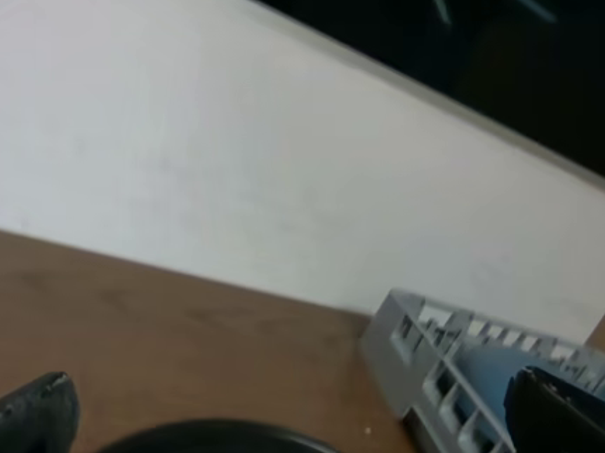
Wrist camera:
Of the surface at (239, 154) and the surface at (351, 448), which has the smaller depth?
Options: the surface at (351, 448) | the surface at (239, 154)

the surface at (351, 448)

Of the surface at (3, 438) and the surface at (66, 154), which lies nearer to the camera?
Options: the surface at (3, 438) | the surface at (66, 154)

the surface at (3, 438)

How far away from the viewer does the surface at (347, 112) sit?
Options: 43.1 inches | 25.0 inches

25.0 inches

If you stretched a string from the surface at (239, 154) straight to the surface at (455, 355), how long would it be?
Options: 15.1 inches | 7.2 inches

15.1 inches

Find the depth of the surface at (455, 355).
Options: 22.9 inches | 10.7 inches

22.9 inches

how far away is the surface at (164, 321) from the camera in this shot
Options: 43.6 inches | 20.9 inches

20.9 inches

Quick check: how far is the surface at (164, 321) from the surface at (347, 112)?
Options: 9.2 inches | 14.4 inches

14.4 inches

